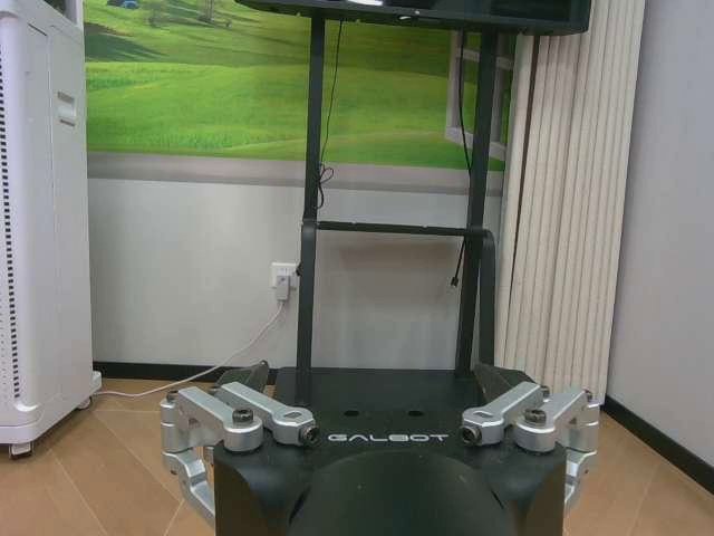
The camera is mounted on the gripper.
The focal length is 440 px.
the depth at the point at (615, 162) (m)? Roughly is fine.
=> 1.33
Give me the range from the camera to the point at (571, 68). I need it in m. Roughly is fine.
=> 1.30
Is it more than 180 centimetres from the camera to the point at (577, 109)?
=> no
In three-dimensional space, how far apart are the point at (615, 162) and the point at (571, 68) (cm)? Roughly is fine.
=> 31
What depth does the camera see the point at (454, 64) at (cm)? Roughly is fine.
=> 141
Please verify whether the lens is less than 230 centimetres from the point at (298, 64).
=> yes
